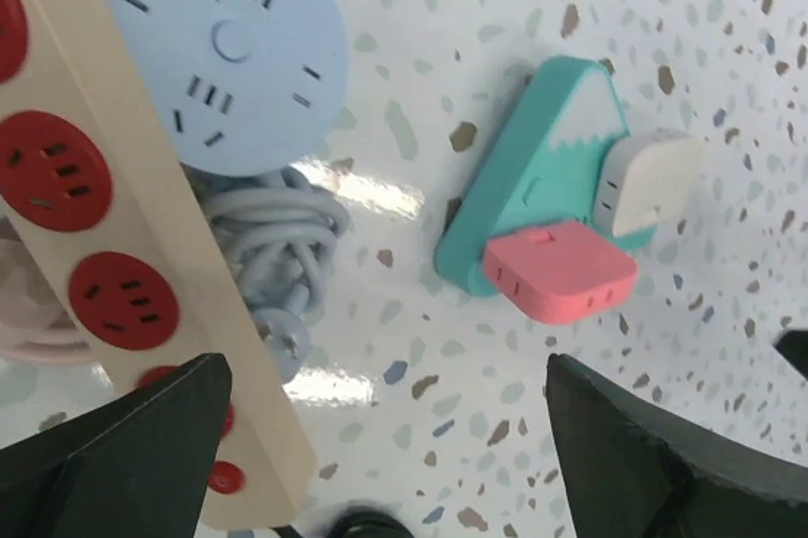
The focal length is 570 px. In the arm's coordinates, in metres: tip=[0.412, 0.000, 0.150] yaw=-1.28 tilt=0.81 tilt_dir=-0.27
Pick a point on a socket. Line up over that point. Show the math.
Socket: pixel (49, 170)
Where the gripper would land: (266, 286)
Offset right in the image ≈ -0.072 m
Offset up in the image ≈ 0.049 m
Image right, in the arm's axes = (cos(yaw), sin(yaw)) = (cos(-1.28), sin(-1.28)) = (0.287, -0.958)
Image up, in the arm's axes = (-sin(yaw), cos(yaw)) = (0.958, 0.287)
Move = offset right × image right + offset up × image up = -0.072 × (0.287, -0.958) + 0.049 × (0.958, 0.287) = (0.026, 0.083) m
New position = tip + move = (0.412, 0.000) + (0.026, 0.083) = (0.438, 0.083) m
Length of the move = √(0.026² + 0.083²) = 0.087 m
Lined up already (within 0.02 m)? 0.087 ≥ 0.02, so no
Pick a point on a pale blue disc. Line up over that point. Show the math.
Pale blue disc: pixel (225, 46)
Where the gripper would land: (266, 286)
Offset right in the image ≈ -0.015 m
Offset up in the image ≈ 0.094 m
Image right, in the arm's axes = (cos(yaw), sin(yaw)) = (cos(-1.28), sin(-1.28)) = (0.287, -0.958)
Image up, in the arm's axes = (-sin(yaw), cos(yaw)) = (0.958, 0.287)
Move = offset right × image right + offset up × image up = -0.015 × (0.287, -0.958) + 0.094 × (0.958, 0.287) = (0.086, 0.041) m
New position = tip + move = (0.412, 0.000) + (0.086, 0.041) = (0.498, 0.041) m
Length of the move = √(0.086² + 0.041²) = 0.095 m
Lined up already (within 0.02 m)? 0.095 ≥ 0.02, so no
